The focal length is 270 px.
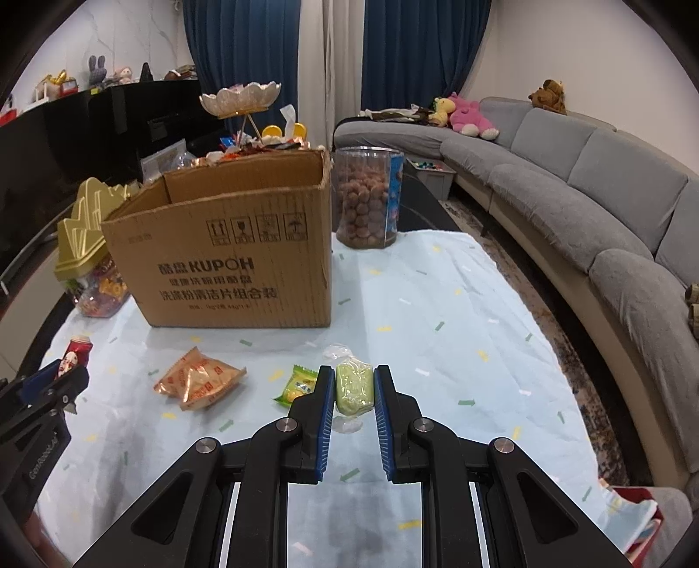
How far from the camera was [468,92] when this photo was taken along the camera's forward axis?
6.354ft

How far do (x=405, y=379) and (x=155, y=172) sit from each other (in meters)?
0.614

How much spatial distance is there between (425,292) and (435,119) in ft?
7.349

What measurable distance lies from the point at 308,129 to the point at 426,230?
2.282 metres

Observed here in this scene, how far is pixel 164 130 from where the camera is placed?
113.0cm

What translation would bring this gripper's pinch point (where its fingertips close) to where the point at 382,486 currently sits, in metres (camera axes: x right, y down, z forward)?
(0.020, 0.098, 0.032)

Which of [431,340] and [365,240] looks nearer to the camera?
[431,340]

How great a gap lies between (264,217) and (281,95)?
2542 mm

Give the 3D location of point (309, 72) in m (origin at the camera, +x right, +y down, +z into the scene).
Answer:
(-0.393, -2.037, 1.741)

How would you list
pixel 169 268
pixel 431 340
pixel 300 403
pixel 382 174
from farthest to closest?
pixel 382 174
pixel 431 340
pixel 169 268
pixel 300 403

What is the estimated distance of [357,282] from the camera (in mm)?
334

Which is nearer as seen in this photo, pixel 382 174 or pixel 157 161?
pixel 382 174

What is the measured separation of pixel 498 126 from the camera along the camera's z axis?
1.624 metres

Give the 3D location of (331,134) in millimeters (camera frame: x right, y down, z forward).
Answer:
(-198, -1516, 2116)

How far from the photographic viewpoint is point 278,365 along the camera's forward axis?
0.242m

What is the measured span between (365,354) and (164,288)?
0.707 feet

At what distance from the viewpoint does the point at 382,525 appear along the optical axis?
0.138 m

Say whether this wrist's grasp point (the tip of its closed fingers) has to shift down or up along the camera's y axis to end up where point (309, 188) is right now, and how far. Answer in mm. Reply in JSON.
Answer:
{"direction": "up", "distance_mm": 115}

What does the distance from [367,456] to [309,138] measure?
8.488 feet

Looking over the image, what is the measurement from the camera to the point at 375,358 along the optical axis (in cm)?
25.0

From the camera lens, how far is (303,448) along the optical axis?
0.215 ft

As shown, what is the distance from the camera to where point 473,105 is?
6.102 ft

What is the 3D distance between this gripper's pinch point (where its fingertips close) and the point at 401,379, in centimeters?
11.6

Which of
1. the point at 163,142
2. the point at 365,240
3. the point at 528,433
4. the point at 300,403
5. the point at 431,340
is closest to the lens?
the point at 300,403

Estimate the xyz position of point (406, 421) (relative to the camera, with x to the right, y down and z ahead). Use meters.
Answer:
(0.017, 0.037, 0.076)

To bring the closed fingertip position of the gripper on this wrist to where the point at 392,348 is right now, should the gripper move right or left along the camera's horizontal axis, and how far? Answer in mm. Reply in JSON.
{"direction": "right", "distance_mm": 36}

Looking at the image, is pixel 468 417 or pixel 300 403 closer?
pixel 300 403
